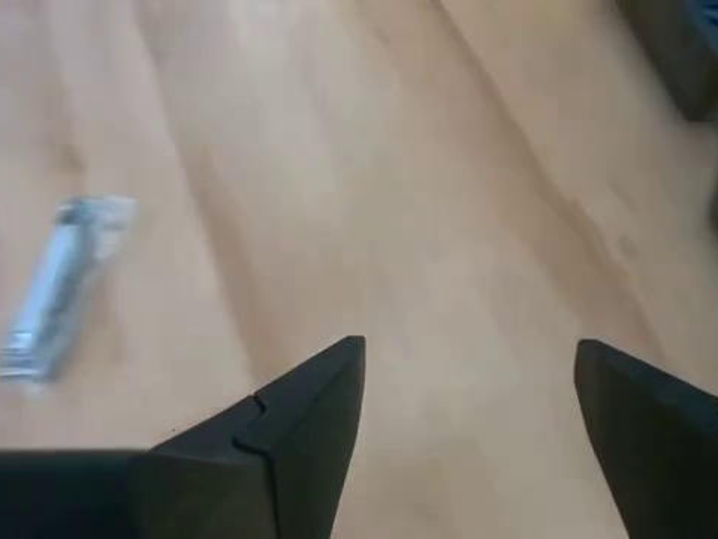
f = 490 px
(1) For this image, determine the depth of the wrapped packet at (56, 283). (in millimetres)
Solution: 201 mm
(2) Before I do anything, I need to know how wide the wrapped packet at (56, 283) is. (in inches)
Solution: 0.9 in
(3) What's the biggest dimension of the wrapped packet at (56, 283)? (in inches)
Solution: 3.3 in
